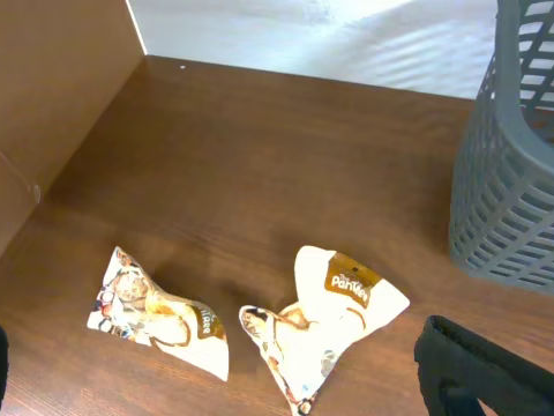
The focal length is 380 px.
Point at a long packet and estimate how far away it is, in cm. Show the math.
Pixel: (157, 319)
Endpoints: (102, 287), (225, 335)
Size in the image = √((225 - 102)² + (335 - 287)²) = 132 px
Actual size ≈ 18.1 cm
Distance = focal length × actual size / size in the image = 380 × 18.1 / 132 = 52.1 cm
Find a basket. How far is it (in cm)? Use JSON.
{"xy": [524, 188], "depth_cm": 31.1}
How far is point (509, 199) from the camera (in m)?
0.34
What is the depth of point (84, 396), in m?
0.49
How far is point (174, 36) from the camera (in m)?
0.80
